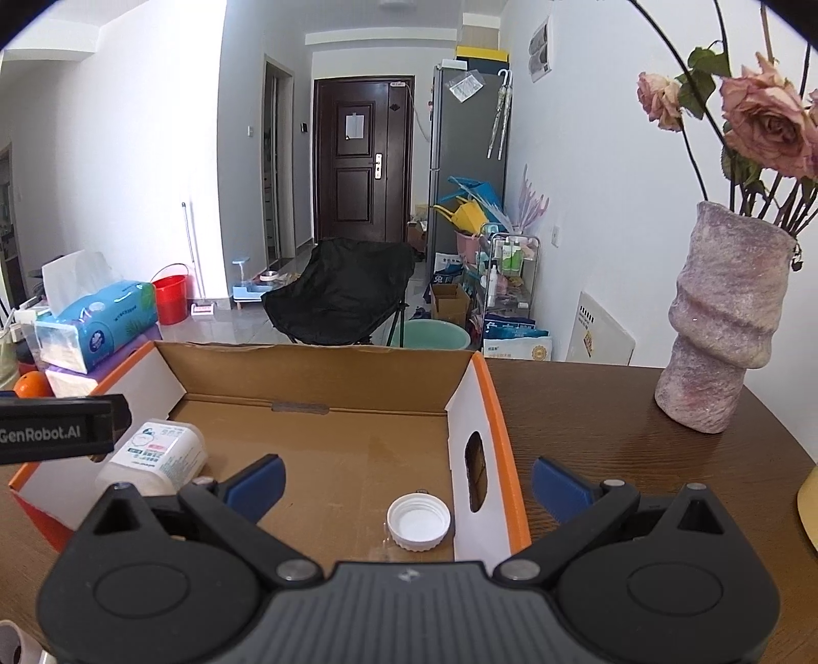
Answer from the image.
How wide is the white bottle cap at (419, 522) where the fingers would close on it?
4.2 cm

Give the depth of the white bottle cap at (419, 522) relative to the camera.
23.2 cm

